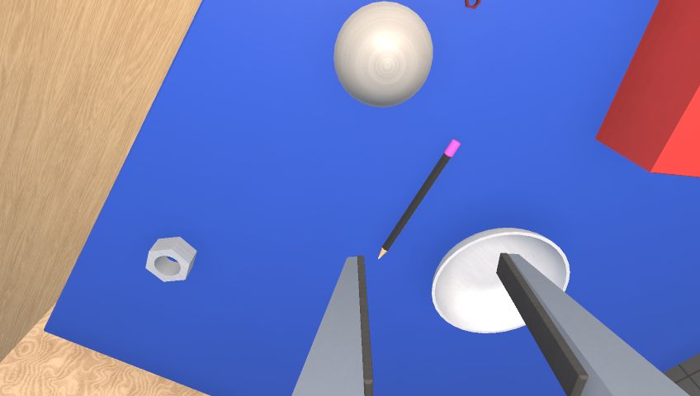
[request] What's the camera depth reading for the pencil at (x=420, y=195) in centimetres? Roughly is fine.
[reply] 33 centimetres
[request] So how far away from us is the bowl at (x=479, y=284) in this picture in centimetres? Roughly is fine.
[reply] 39 centimetres
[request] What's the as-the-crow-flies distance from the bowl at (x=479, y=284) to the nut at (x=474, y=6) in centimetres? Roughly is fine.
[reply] 27 centimetres
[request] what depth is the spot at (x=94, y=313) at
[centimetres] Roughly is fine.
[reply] 42 centimetres
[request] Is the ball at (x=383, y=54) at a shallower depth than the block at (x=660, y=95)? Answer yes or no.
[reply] yes
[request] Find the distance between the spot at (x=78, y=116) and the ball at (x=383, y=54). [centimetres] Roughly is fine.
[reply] 127 centimetres
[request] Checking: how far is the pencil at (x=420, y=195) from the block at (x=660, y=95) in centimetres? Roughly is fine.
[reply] 18 centimetres
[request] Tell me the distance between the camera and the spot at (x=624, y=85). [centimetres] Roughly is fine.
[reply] 29 centimetres
